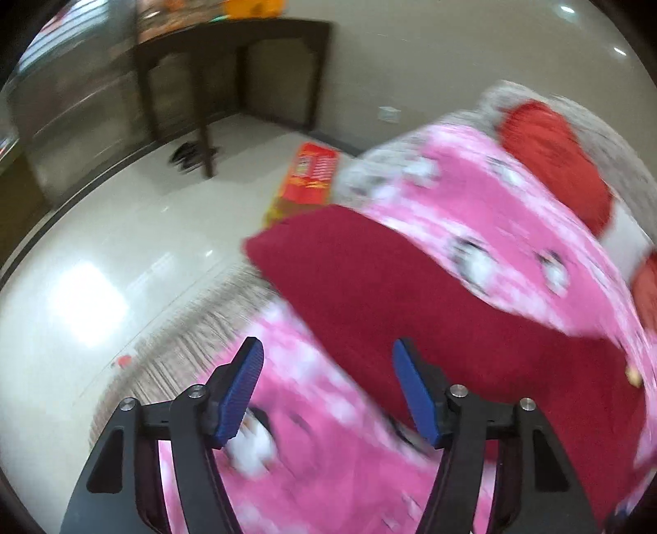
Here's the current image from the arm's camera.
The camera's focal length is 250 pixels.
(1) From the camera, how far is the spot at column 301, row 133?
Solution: 154.4 cm from the camera.
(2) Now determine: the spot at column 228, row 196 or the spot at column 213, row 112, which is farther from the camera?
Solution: The spot at column 213, row 112 is deeper.
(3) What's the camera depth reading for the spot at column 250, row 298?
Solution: Close to 18.4 cm.
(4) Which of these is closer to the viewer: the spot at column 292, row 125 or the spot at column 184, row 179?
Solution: The spot at column 184, row 179 sits closer.
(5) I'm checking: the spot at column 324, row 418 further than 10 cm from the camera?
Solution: yes
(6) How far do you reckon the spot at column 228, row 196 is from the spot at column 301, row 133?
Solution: They're about 79.1 cm apart.
